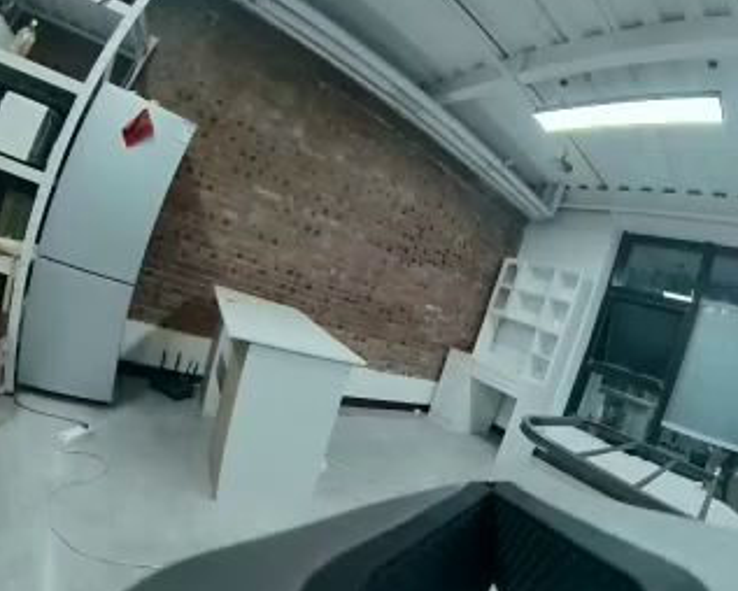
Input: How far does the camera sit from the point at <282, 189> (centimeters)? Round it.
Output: 249
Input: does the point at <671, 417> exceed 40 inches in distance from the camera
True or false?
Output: True
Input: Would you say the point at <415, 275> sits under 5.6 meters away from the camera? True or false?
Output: True
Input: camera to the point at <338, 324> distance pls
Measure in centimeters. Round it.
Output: 291
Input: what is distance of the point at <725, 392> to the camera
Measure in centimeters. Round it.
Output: 183
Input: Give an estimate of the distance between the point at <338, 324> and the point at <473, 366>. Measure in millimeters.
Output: 1272
